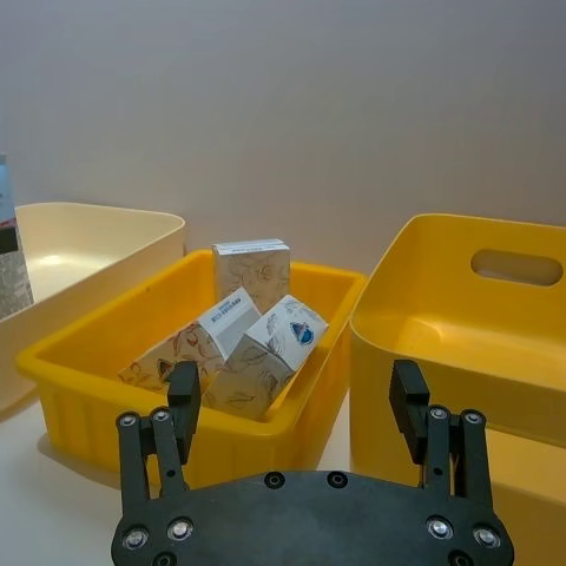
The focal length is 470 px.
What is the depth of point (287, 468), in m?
0.253
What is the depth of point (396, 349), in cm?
43.6
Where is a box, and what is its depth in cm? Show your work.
Location: (255, 265)
Edge pixels: (214, 279), (289, 274)
Span in the image = √((289 - 214)² + (279 - 274)²) = 75 px
Actual span ≈ 6.3 cm
Distance from the camera = focal length · actual span / span in the image = 470 · 6.3 / 75 = 39.5 cm
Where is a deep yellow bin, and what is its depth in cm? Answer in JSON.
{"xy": [519, 317], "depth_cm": 45.1}
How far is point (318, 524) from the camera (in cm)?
10.7
